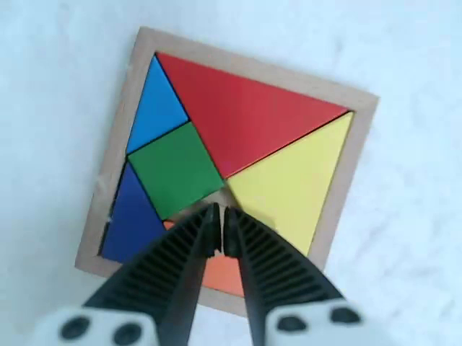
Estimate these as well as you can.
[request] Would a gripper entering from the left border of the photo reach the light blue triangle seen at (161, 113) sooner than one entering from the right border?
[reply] yes
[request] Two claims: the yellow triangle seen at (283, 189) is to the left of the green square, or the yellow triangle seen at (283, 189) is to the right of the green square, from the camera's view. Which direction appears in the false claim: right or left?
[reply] left
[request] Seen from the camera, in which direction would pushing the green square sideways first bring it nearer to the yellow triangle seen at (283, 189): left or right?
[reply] right
